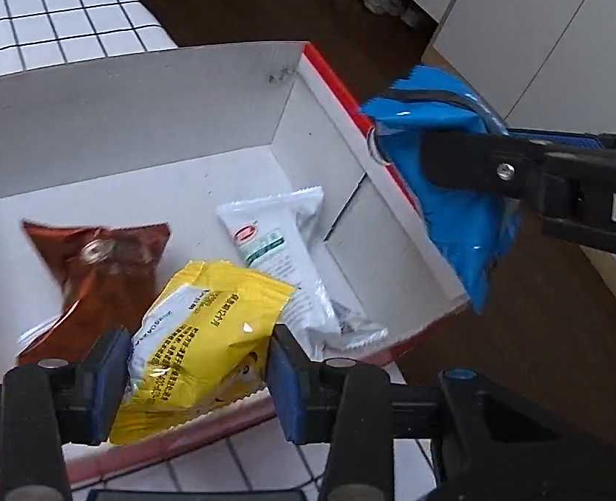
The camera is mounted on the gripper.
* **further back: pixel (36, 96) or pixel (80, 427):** pixel (36, 96)
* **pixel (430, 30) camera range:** 2046 mm
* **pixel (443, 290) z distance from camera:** 304 mm
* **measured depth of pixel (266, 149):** 430 mm
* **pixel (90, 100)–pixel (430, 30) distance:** 2011 mm
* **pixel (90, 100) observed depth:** 302 mm
